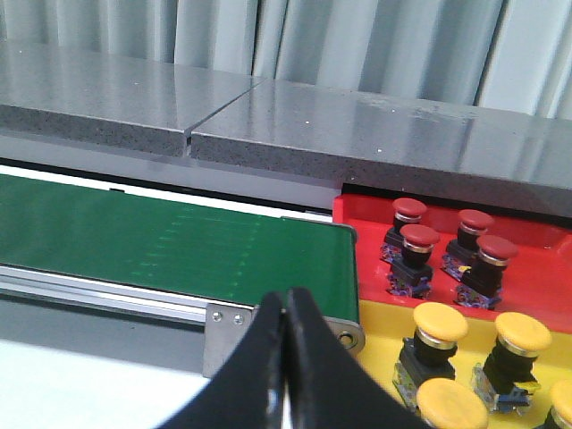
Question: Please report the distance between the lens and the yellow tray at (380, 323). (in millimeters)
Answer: I'd say 401mm.

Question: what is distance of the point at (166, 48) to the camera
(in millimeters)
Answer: Somewhere near 1252mm.

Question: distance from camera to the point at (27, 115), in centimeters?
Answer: Its depth is about 62.8cm.

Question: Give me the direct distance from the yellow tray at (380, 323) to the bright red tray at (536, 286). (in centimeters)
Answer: My estimate is 23.3cm.

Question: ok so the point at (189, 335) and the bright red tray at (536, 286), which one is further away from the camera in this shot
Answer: The bright red tray at (536, 286) is farther.

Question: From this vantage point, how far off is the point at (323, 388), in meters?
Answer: It's roughly 0.070m from the lens.

